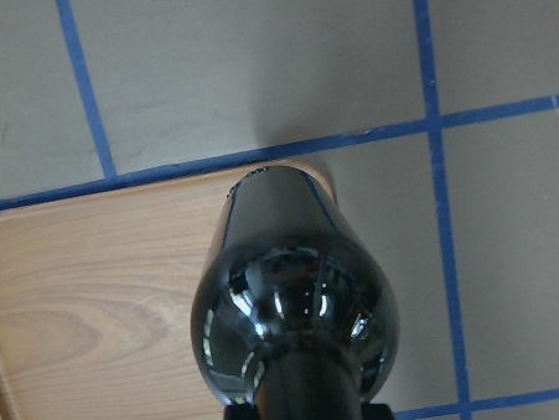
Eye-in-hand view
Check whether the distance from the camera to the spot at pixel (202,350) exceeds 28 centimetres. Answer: no
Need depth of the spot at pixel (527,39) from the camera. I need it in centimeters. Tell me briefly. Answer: 40.2 centimetres, roughly.
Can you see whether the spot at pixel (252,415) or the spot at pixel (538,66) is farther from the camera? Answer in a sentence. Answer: I think the spot at pixel (538,66).
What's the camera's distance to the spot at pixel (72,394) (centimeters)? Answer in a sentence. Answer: It's 47.7 centimetres away.
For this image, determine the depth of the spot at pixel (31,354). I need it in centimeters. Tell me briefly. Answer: About 46.7 centimetres.
